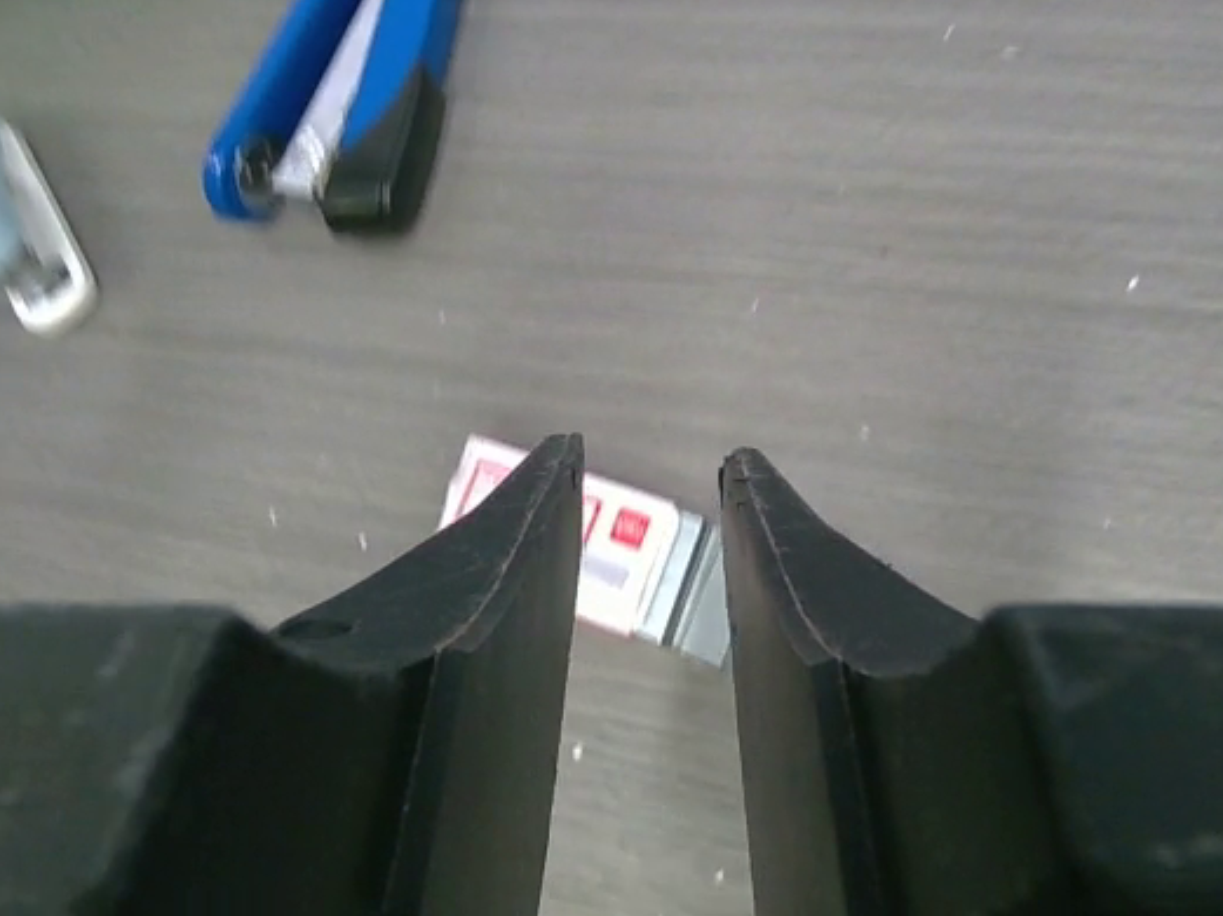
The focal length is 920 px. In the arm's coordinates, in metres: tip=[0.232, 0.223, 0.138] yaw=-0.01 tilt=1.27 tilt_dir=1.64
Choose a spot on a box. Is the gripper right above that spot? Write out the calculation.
Box: pixel (653, 564)
Spot straight below the gripper: (753, 577)
Error right in the picture ≈ -0.027 m
Error up in the picture ≈ 0.003 m
Picture right, in the arm's axes = (cos(yaw), sin(yaw)) = (cos(-0.01), sin(-0.01)) = (1.000, -0.010)
Picture up, in the arm's axes = (-sin(yaw), cos(yaw)) = (0.010, 1.000)
Move = error right * picture right + error up * picture up = -0.027 * (1.000, -0.010) + 0.003 * (0.010, 1.000) = (-0.027, 0.003) m
New position = tip + move = (0.232, 0.223) + (-0.027, 0.003) = (0.205, 0.226) m
Distance to move = sqrt((-0.027)^2 + 0.003^2) = 0.027 m
Lined up (within 0.02 m)? 0.027 >= 0.02, so no
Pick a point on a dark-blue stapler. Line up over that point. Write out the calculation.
Dark-blue stapler: pixel (336, 118)
Spot straight below the gripper: (753, 577)
Error right in the picture ≈ -0.139 m
Error up in the picture ≈ 0.157 m
Picture right, in the arm's axes = (cos(yaw), sin(yaw)) = (cos(-0.01), sin(-0.01)) = (1.000, -0.010)
Picture up, in the arm's axes = (-sin(yaw), cos(yaw)) = (0.010, 1.000)
Move = error right * picture right + error up * picture up = -0.139 * (1.000, -0.010) + 0.157 * (0.010, 1.000) = (-0.137, 0.158) m
New position = tip + move = (0.232, 0.223) + (-0.137, 0.158) = (0.095, 0.381) m
Distance to move = sqrt((-0.137)^2 + 0.158^2) = 0.209 m
Lined up before moving (within 0.02 m)? 0.209 >= 0.02, so no
